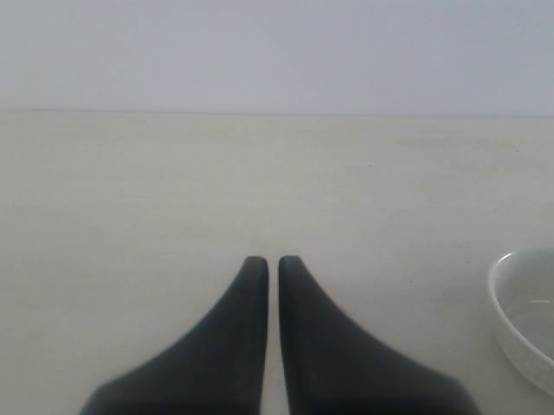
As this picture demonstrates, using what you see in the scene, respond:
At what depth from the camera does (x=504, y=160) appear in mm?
563

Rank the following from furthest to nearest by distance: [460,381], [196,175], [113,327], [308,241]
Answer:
[196,175]
[308,241]
[113,327]
[460,381]

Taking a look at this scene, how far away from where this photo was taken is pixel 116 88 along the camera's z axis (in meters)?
0.655

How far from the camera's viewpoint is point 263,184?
1.634 feet

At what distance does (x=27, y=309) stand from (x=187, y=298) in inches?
4.91

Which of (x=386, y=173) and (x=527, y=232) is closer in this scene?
(x=527, y=232)

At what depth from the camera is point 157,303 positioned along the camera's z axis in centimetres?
34.7

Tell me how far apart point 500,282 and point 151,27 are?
0.532 meters

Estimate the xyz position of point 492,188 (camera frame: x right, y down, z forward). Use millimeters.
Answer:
(253, 1, 500)

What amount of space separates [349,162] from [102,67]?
0.390 meters

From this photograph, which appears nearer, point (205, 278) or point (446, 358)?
point (446, 358)

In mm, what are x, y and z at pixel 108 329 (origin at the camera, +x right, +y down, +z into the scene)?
(-127, 108, 326)

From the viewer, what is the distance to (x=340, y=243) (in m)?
0.412

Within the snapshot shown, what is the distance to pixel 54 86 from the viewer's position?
651mm

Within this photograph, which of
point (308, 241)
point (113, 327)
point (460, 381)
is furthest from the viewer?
point (308, 241)

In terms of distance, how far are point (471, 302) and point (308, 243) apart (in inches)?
5.78

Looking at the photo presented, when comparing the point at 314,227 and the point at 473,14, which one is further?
the point at 473,14

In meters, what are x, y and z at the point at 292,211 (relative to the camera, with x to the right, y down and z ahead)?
(0.018, 0.025, 0.454)

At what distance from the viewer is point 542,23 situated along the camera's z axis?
59.5 cm

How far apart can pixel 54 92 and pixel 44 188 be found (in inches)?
9.45

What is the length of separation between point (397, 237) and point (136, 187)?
0.293 metres

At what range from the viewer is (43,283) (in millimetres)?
364

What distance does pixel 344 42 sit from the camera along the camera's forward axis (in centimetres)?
61.3
